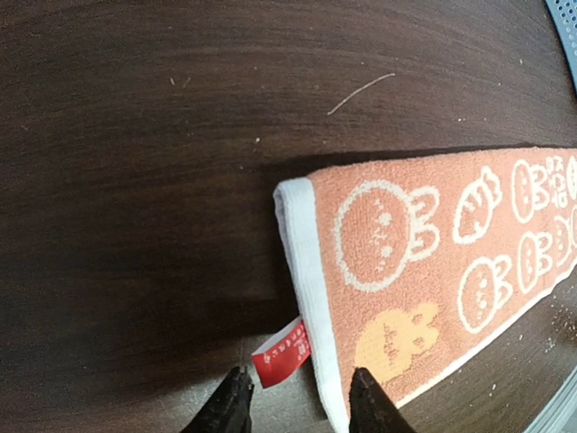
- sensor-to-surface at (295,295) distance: 129 mm
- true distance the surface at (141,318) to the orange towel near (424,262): 137 mm
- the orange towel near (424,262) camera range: 149 mm
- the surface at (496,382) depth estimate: 193 mm
